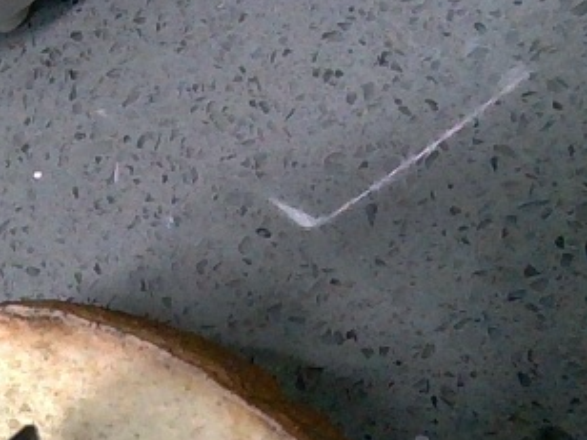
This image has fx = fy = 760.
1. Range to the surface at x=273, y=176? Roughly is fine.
6 in.
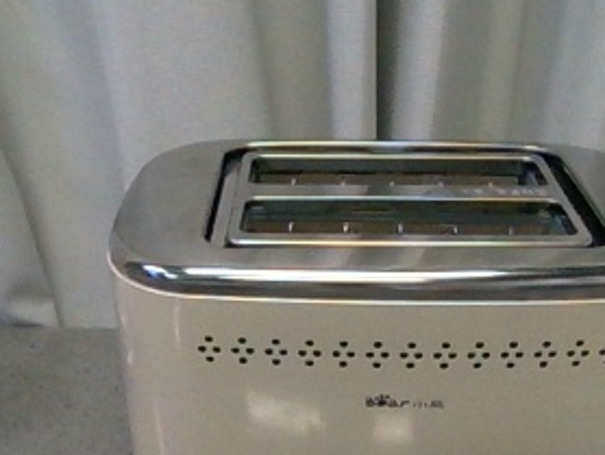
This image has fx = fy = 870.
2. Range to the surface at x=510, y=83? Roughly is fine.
24 in.
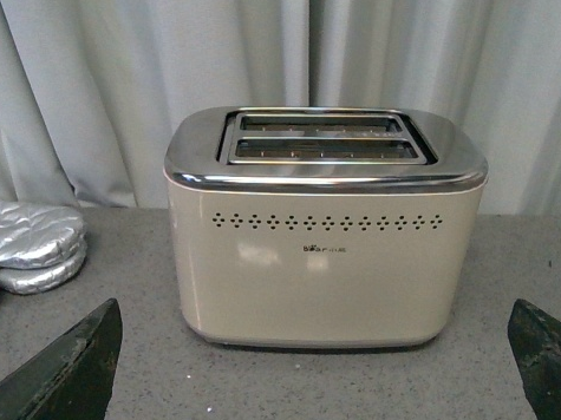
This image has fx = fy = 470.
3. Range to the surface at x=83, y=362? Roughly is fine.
3 in.
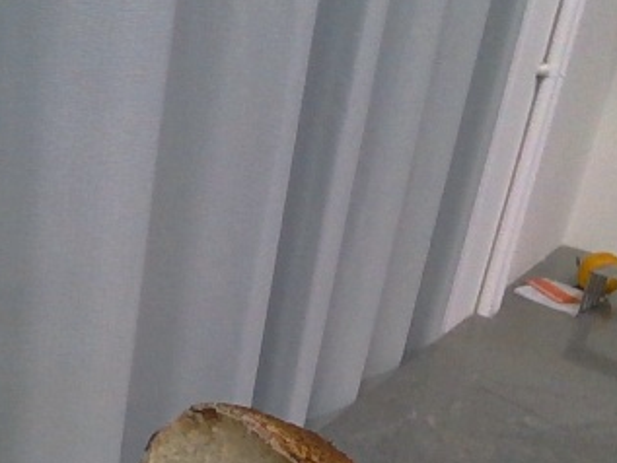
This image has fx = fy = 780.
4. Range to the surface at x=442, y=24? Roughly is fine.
29 in.
